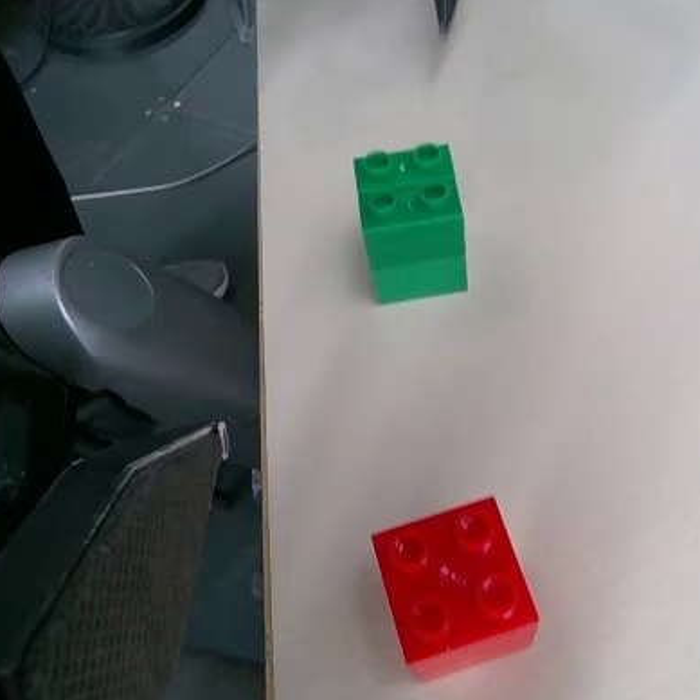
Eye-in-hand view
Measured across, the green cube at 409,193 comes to 2.9 centimetres.
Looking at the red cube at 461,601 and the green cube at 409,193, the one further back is the green cube.
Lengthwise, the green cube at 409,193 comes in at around 4.6 centimetres.
